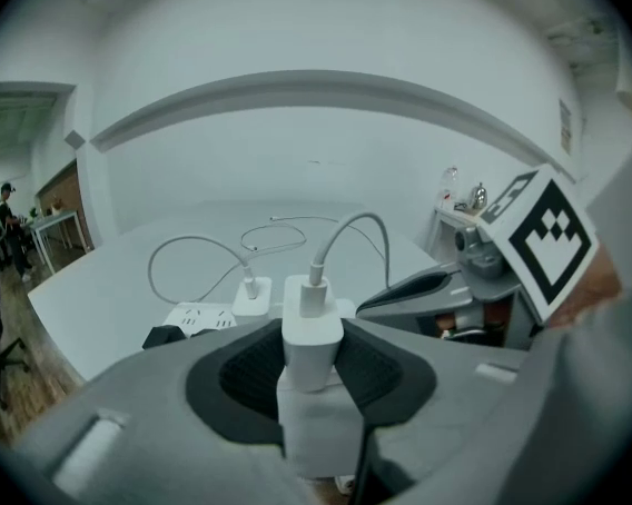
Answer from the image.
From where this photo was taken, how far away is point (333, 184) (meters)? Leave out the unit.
0.999
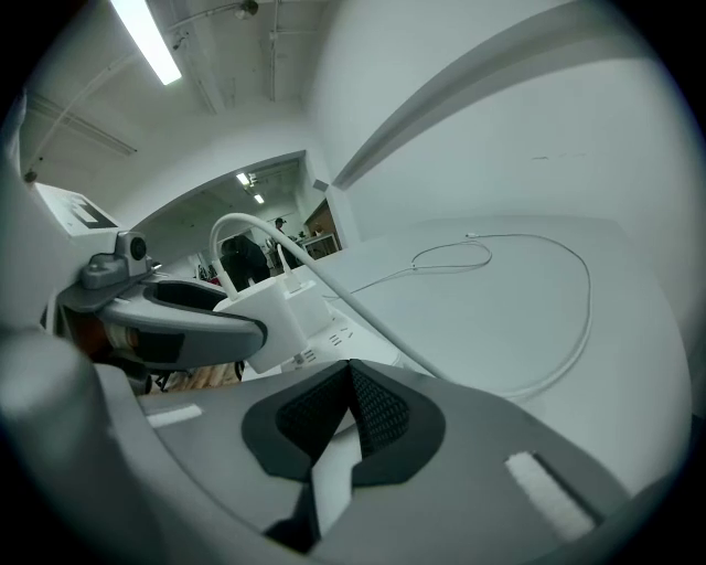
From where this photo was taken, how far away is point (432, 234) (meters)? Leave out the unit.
0.587
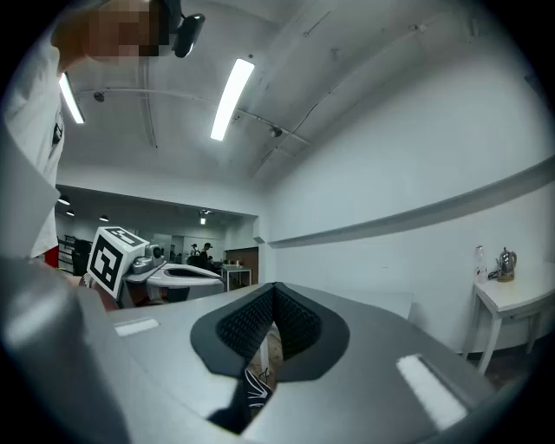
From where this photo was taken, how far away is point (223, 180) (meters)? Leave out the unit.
2.962
